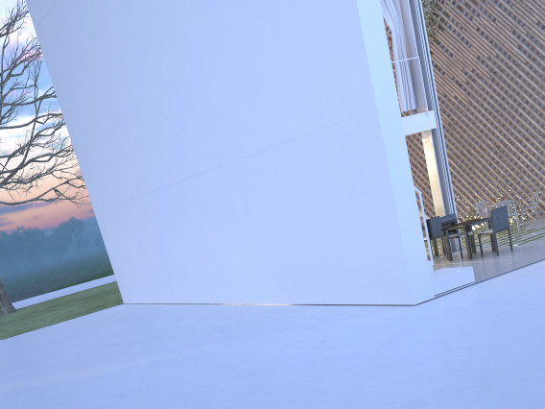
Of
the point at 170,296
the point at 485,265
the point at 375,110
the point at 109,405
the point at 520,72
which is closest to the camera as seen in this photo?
the point at 109,405

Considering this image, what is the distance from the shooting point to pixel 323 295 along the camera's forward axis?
7226 mm

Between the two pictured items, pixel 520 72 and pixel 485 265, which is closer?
pixel 485 265

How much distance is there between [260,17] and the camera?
7.19m

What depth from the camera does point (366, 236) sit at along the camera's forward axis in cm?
645

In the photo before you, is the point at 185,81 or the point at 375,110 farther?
the point at 185,81

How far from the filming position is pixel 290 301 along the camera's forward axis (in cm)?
783

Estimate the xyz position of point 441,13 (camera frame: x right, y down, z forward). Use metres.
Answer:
(2.03, -2.12, 10.64)

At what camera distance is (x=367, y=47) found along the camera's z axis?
19.8ft

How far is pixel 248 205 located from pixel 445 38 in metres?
3.92

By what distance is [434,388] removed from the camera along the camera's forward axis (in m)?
3.68

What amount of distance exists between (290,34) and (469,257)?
2571 mm

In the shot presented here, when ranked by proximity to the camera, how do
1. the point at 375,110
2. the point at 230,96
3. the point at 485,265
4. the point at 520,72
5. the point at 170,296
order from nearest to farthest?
the point at 375,110, the point at 485,265, the point at 230,96, the point at 520,72, the point at 170,296

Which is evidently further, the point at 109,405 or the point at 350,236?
the point at 350,236

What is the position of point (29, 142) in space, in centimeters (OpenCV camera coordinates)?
(-452, -101, 1637)

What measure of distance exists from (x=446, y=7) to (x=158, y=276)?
4.79 meters

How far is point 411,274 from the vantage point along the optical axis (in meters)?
6.05

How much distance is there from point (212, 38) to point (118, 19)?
2.24 meters

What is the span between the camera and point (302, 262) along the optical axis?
7439 mm

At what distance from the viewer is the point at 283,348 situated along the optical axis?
18.7ft

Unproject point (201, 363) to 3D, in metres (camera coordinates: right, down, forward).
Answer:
(-0.54, 1.13, 5.90)

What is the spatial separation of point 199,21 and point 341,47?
7.39 feet

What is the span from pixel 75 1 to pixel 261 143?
14.3 ft
